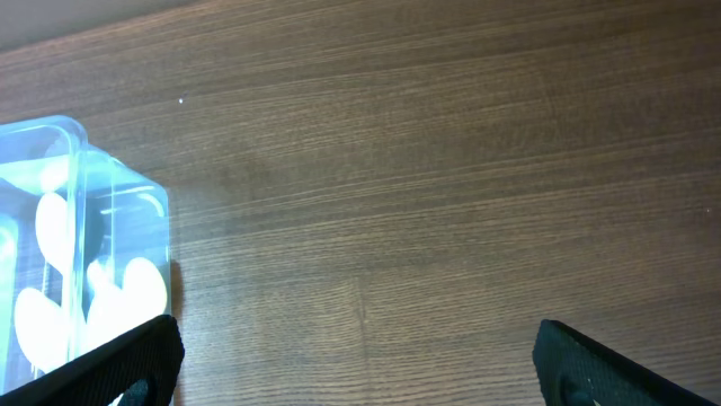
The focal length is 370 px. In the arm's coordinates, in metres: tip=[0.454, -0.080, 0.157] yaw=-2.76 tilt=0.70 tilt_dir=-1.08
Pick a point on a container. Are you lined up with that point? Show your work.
Container: pixel (83, 209)
Where the gripper would land, going straight down: (380, 314)
Error right in the image ≈ -0.224 m
Error up in the image ≈ 0.074 m
Image right, in the arm's axes = (cos(yaw), sin(yaw)) = (cos(-2.76), sin(-2.76)) = (-0.928, -0.372)
Image up, in the arm's axes = (-sin(yaw), cos(yaw)) = (0.372, -0.928)
Move = error right * image right + error up * image up = -0.224 * (-0.928, -0.372) + 0.074 * (0.372, -0.928) = (0.235, 0.015) m
Target = tip + move = (0.454, -0.080) + (0.235, 0.015) = (0.689, -0.065) m
Length of the move = sqrt(0.235^2 + 0.015^2) = 0.235 m
Lined up (within 0.02 m)? 0.235 >= 0.02, so no
